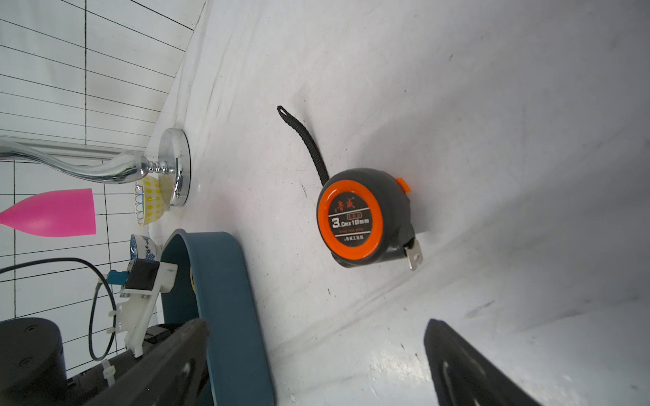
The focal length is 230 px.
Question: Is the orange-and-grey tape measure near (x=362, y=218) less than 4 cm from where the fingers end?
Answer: No

